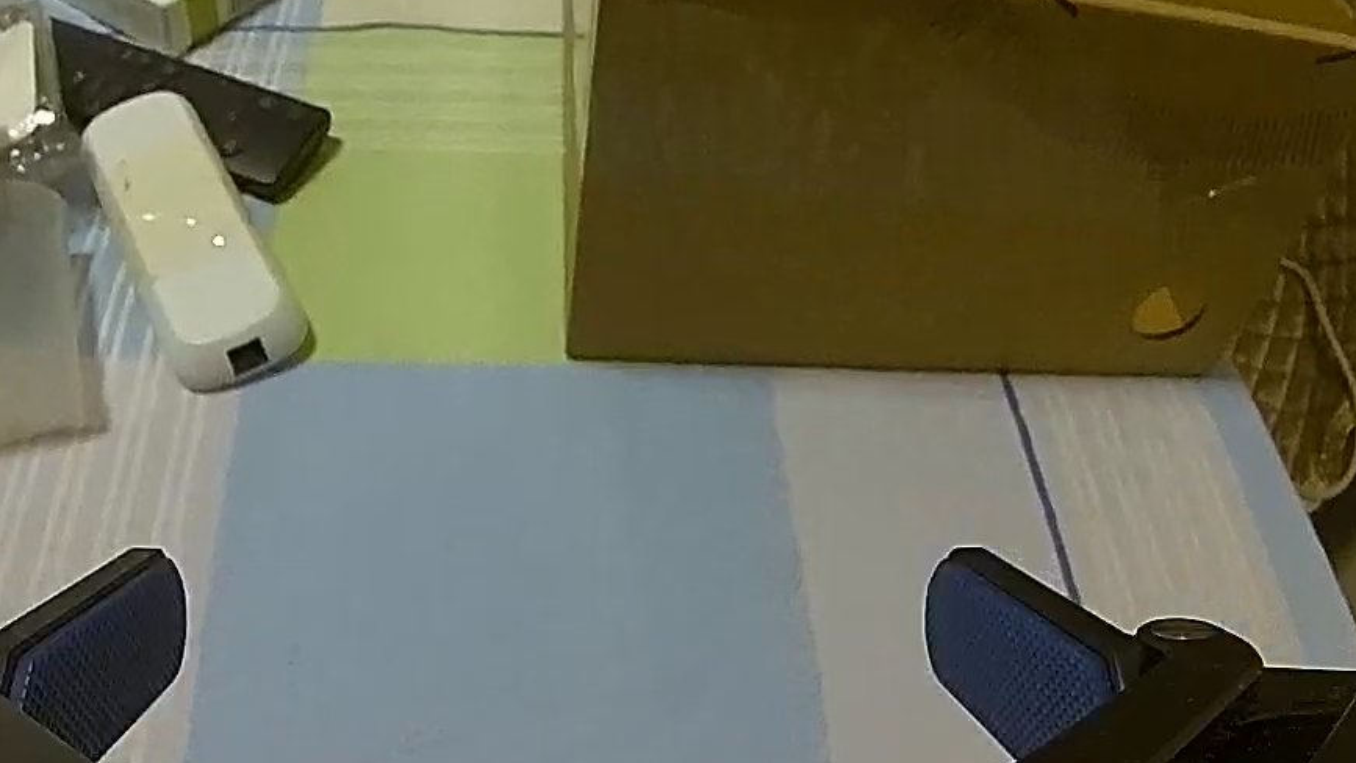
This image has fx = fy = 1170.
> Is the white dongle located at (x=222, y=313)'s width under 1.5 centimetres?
no
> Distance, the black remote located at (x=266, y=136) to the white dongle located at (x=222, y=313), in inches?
about 3.3 inches
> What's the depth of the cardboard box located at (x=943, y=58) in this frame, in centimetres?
about 25.4 centimetres
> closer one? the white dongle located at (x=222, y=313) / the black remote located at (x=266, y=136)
the white dongle
